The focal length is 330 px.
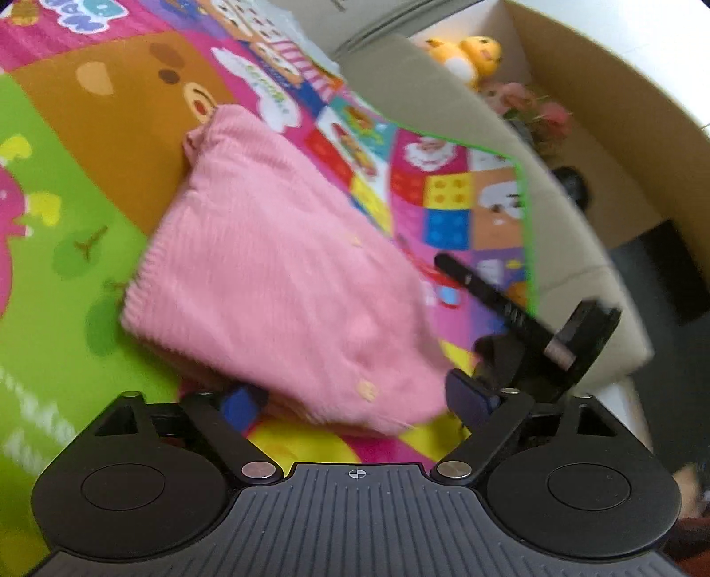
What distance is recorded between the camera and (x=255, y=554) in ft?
0.12

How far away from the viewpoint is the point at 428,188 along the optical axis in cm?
67.9

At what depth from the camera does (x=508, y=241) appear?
0.56m

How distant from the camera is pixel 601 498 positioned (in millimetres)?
42

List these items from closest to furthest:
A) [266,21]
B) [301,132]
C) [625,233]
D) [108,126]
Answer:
[108,126]
[301,132]
[266,21]
[625,233]

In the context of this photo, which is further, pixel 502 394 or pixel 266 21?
pixel 266 21

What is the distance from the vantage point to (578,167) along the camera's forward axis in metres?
1.04

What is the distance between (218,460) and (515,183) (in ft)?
2.23

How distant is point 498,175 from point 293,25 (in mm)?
875

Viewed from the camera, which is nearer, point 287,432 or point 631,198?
point 287,432

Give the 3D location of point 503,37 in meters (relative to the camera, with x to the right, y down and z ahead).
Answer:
(0.684, -1.224, 1.103)

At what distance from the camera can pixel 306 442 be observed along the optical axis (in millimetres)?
162

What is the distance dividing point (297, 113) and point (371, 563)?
0.48 m

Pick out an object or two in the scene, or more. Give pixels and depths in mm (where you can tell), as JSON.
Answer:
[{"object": "sofa", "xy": [573, 249], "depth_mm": 494}, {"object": "play mat", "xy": [67, 249]}]

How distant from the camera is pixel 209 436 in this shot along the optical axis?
0.228 ft

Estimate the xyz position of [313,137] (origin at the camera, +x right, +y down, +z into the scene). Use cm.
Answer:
(-6.5, -21.7, 41.6)

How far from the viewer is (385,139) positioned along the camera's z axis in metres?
0.75

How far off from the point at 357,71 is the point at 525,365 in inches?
48.47
